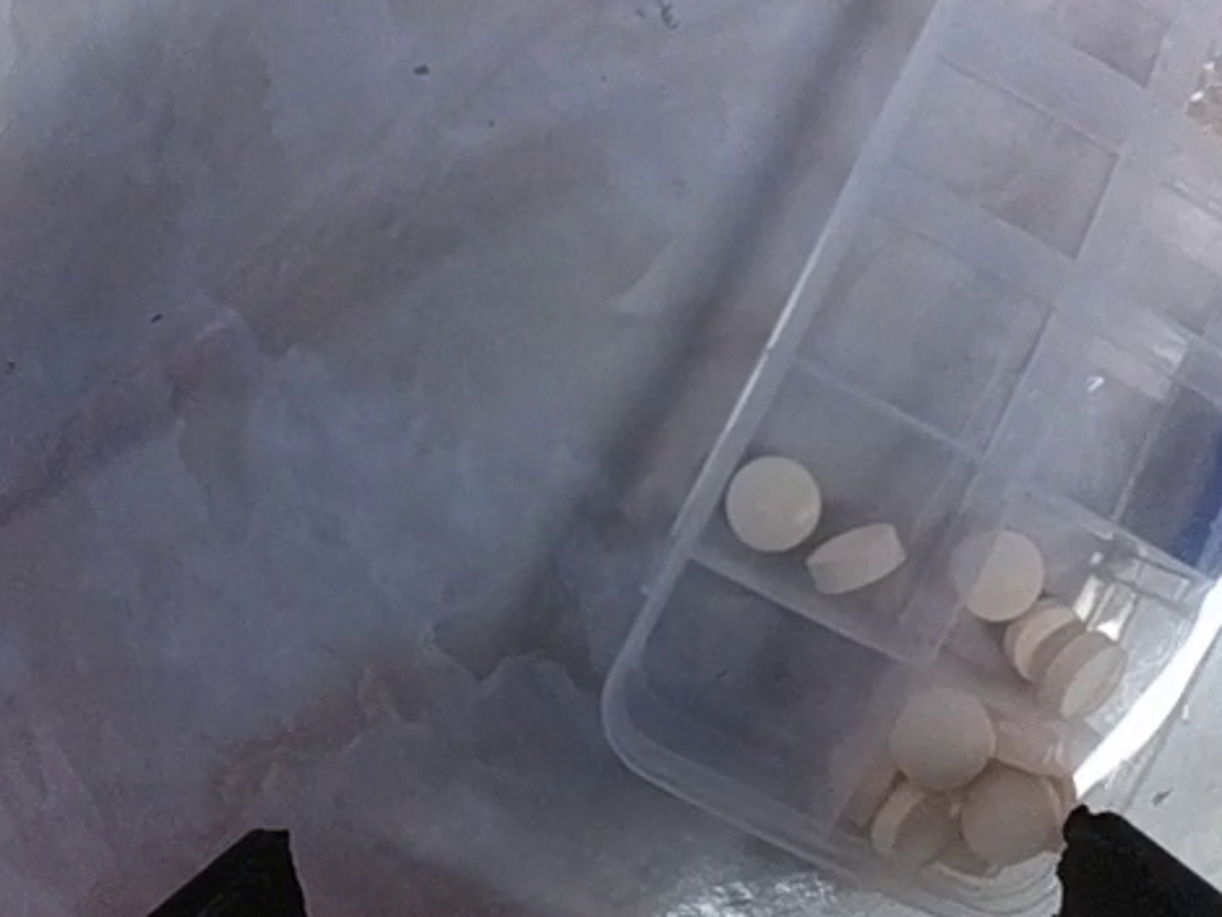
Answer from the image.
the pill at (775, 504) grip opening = 0.5 inches.
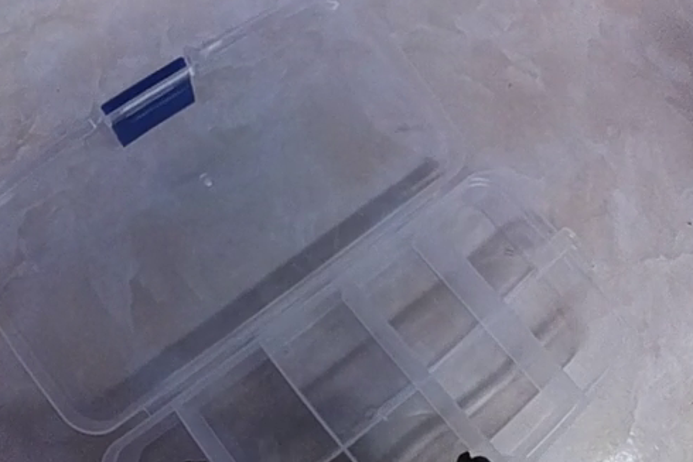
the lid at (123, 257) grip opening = 2.8 inches.
